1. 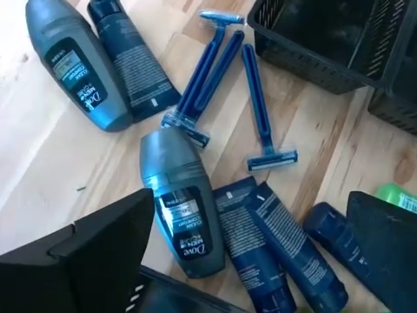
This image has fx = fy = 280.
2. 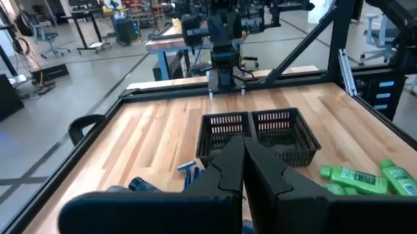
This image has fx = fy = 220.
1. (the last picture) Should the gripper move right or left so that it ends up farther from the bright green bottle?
left
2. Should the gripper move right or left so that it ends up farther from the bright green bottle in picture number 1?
left
